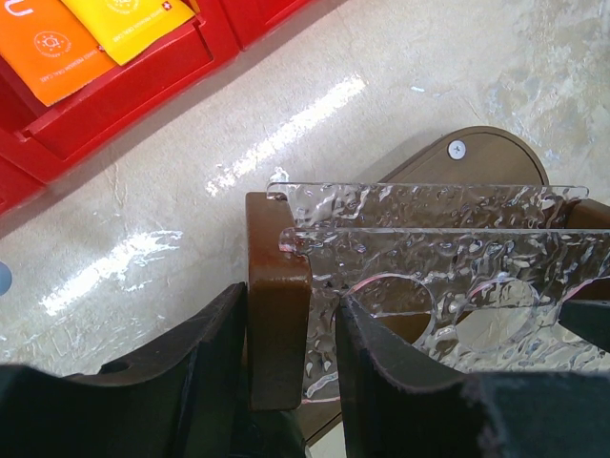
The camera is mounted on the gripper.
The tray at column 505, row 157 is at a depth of 233 millimetres.
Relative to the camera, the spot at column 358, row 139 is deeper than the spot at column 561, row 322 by 89 millimetres.
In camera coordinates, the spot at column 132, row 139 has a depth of 217 millimetres.
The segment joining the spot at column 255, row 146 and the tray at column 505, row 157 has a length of 157 millimetres.
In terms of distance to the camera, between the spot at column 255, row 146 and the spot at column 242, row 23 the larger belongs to the spot at column 255, row 146.
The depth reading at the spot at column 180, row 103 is 220 millimetres.
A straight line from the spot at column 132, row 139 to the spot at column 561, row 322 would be 237 millimetres long.
